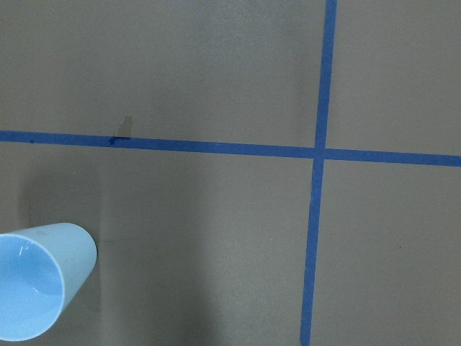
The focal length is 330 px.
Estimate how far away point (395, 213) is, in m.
0.309
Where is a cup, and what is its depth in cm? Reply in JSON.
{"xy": [36, 287], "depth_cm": 29.3}
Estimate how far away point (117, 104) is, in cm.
30.2
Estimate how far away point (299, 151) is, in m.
0.305
